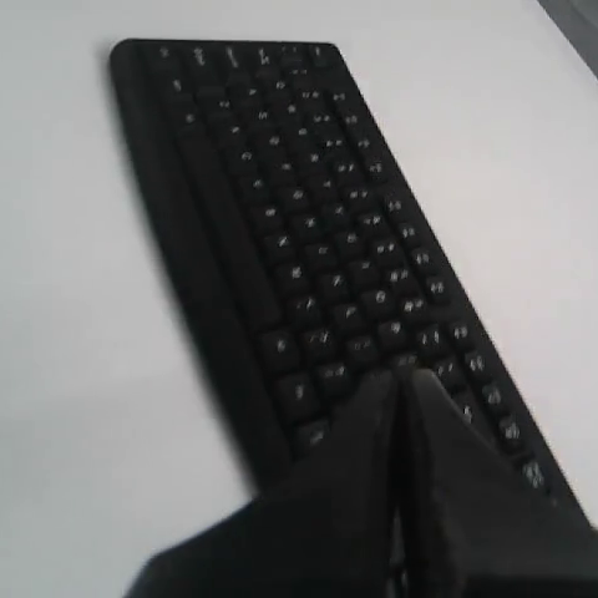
To grasp the key at (295, 398), what opening width is needed? Reply in plain English.
Answer:
Measured across, the key at (295, 398) comes to 17 mm.
